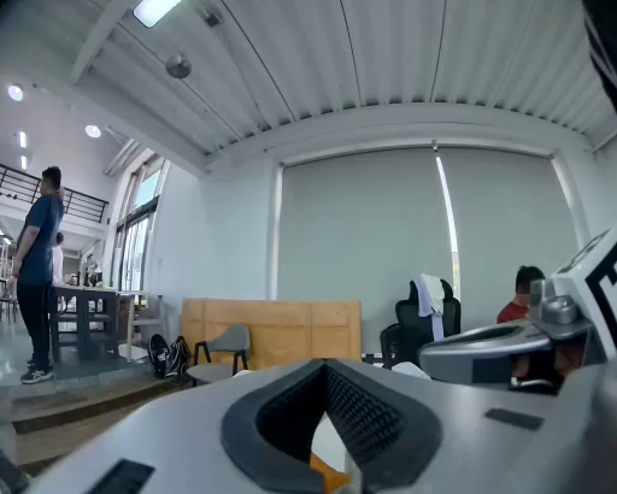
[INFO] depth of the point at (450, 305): 3.4 ft
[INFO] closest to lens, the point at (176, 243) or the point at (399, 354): The point at (399, 354)
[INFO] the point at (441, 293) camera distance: 3.4 ft
